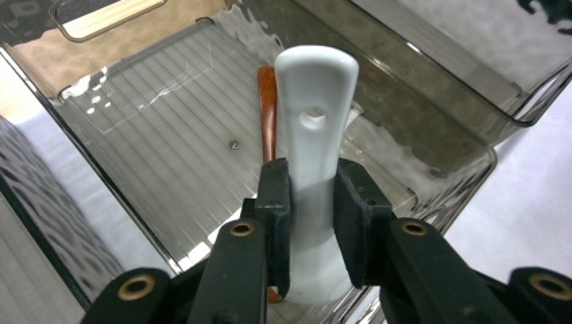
Question: What distance is the red-brown spoon @ (267, 112) from the camera at? Round it. Don't use digits.
Answer: Twenty-three centimetres

Question: What distance separates the spot at pixel (337, 100) from the camera? Round it. Don't use digits.
Answer: Nine centimetres

Question: What distance is the spot at pixel (486, 191) from the camera at? Round it. Don't use digits.
Answer: Twenty-three centimetres

